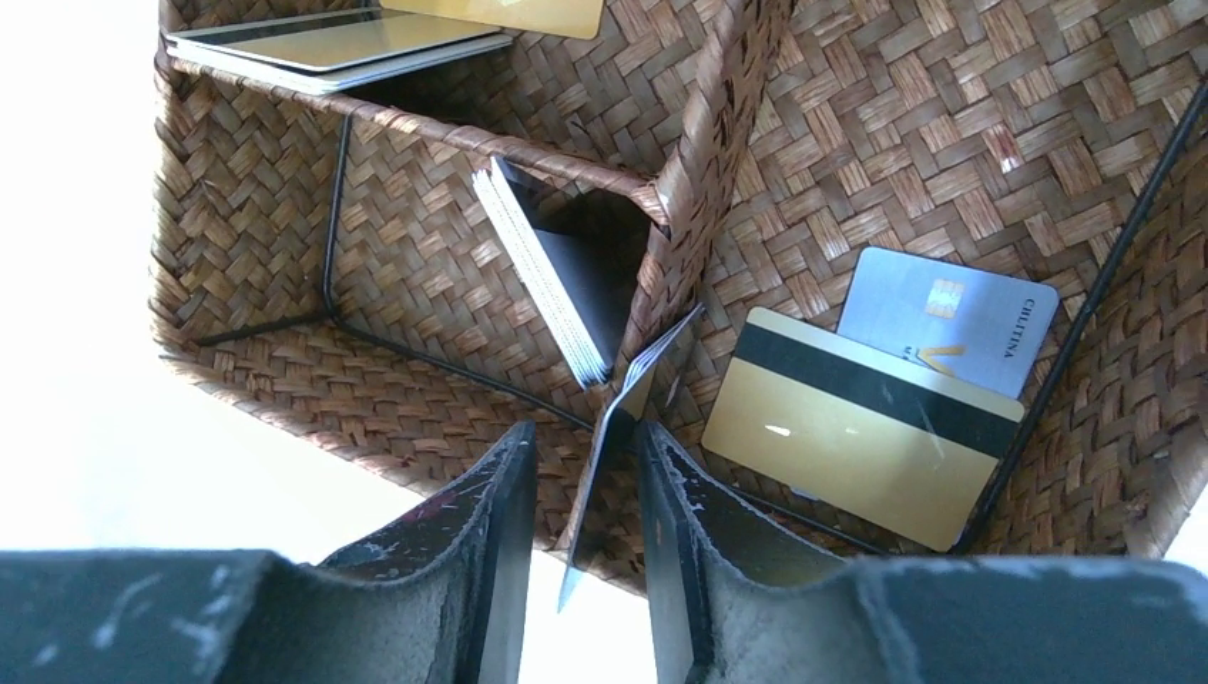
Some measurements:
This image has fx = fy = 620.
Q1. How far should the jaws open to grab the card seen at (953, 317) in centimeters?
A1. 3.2 centimetres

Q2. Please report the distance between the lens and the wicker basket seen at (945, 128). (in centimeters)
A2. 17.8 centimetres

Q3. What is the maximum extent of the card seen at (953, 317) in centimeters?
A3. 5.6 centimetres

